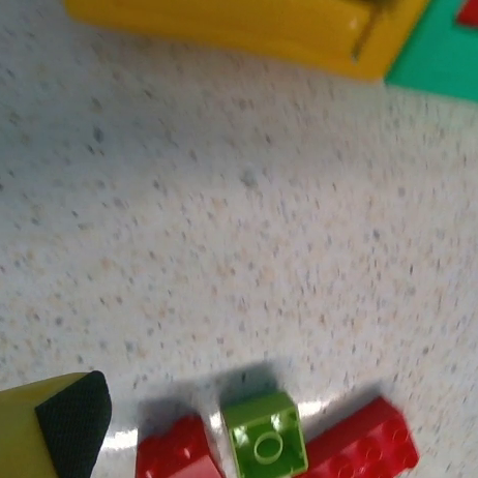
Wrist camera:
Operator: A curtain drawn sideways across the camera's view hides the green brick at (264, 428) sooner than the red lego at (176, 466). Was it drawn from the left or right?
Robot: right
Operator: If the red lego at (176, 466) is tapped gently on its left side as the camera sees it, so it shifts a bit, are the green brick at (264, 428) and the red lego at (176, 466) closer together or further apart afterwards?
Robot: closer together
